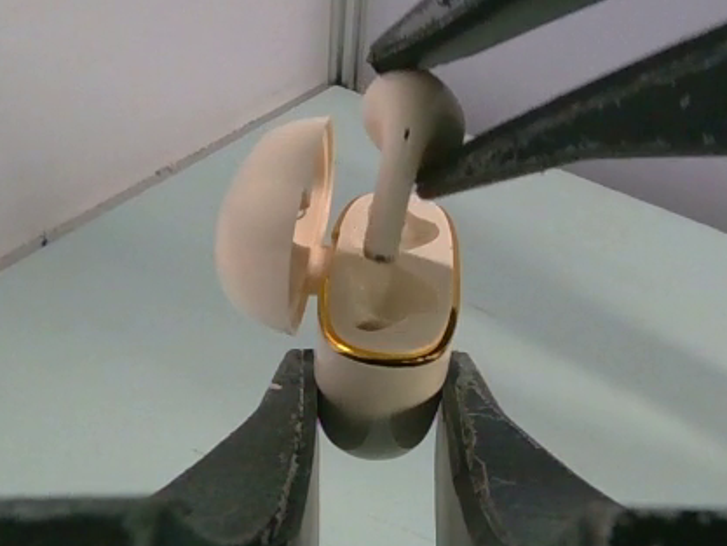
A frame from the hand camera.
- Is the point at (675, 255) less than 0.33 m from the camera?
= no
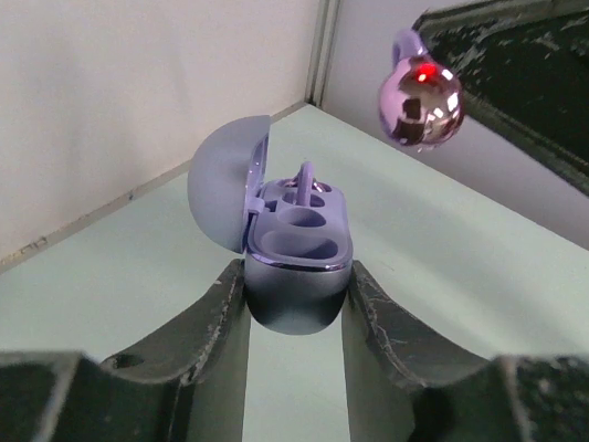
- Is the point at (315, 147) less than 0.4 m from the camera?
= no
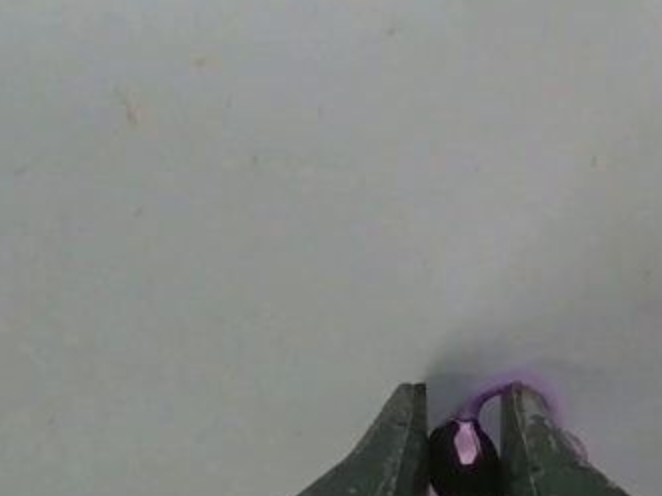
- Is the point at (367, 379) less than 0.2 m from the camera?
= yes
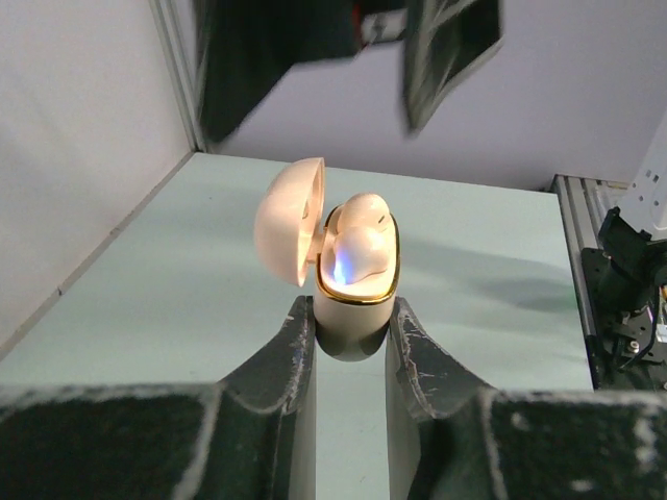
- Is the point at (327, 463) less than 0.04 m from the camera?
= no
